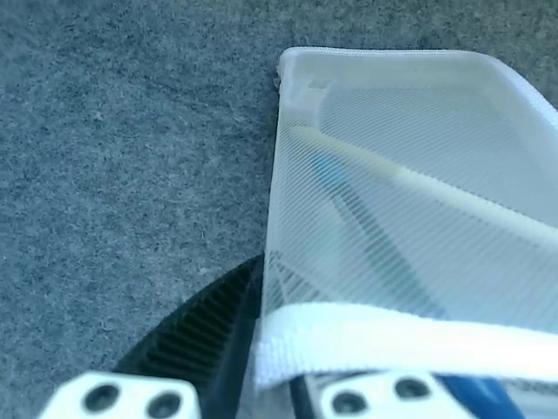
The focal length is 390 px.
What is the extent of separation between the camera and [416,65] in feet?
0.800

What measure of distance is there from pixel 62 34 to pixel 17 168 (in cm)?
9.1

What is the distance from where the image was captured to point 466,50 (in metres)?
0.249

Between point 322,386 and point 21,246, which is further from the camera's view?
point 21,246

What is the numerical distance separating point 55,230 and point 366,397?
0.238 metres

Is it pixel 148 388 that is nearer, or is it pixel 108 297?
pixel 148 388

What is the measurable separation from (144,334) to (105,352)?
26 mm

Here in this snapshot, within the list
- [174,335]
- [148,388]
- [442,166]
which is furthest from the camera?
[442,166]

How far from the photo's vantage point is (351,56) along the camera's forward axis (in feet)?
0.805

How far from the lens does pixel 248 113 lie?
0.250m

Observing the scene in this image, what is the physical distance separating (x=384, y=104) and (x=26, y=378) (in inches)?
11.03

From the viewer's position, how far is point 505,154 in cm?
23.7

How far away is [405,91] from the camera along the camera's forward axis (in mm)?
247

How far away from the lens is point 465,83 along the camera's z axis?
0.246m

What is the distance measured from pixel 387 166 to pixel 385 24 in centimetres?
9.3

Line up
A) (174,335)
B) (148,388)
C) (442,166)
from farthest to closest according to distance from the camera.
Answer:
(442,166) > (174,335) > (148,388)

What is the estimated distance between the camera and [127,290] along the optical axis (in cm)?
24.7

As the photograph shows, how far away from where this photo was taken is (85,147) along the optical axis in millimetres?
251

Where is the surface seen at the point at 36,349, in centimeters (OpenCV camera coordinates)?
(-15.1, 8.7, 24.6)

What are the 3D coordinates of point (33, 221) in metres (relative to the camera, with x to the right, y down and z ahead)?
(-0.154, 0.007, 0.249)

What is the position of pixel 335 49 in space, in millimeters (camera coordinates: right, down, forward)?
(36, -101, 248)

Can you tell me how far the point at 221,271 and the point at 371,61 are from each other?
0.525ft

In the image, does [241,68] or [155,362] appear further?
[241,68]
